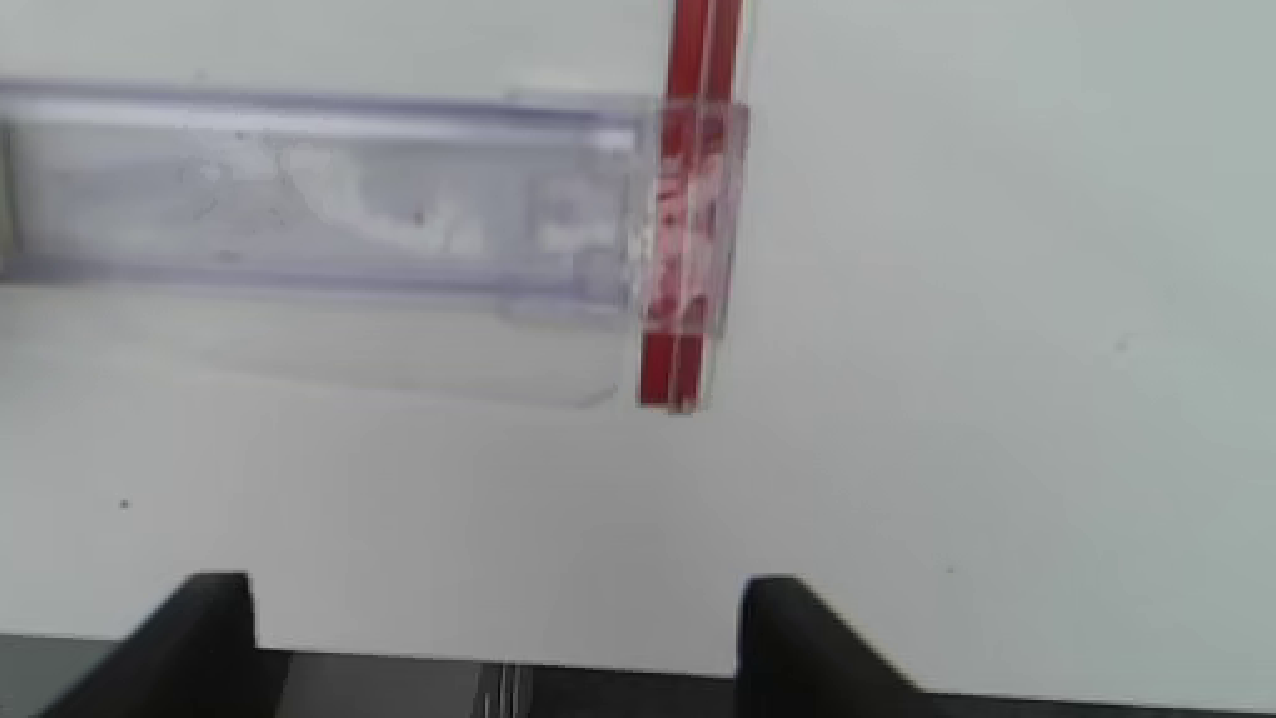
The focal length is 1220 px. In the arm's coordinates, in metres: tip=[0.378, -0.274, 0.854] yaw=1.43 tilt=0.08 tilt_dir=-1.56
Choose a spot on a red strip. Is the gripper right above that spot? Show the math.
Red strip: pixel (696, 23)
Where the gripper would land: (541, 322)
Gap right in the image ≈ 0.022 m
Gap up in the image ≈ 0.050 m
Image right, in the arm's axes = (cos(yaw), sin(yaw)) = (cos(1.43), sin(1.43)) = (0.140, 0.990)
Image up, in the arm's axes = (-sin(yaw), cos(yaw)) = (-0.990, 0.140)
Move = gap right · image right + gap up · image up = 0.022 · (0.140, 0.990) + 0.050 · (-0.990, 0.140) = (-0.046, 0.029) m
Goal = tip + move = (0.378, -0.274) + (-0.046, 0.029) = (0.332, -0.245) m
Length of the move = √((-0.046)² + 0.029²) = 0.054 m
Lined up (within 0.02 m)? 0.054 ≥ 0.02, so no
